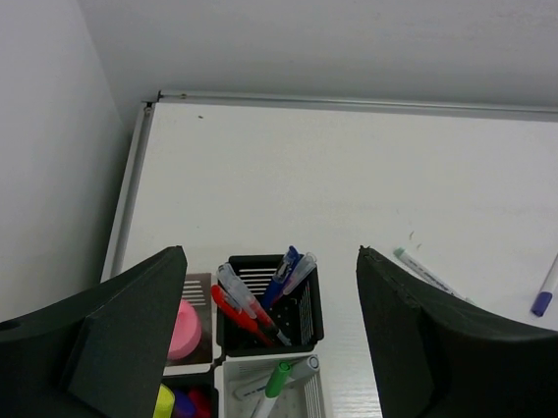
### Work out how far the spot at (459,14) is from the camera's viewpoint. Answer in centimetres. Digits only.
53.9

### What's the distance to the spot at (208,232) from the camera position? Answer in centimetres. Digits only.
46.8

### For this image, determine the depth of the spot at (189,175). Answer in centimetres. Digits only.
51.0

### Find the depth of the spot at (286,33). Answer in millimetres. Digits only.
561

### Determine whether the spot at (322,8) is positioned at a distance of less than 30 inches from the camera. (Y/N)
Y

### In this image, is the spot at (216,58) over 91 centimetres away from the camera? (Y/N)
N

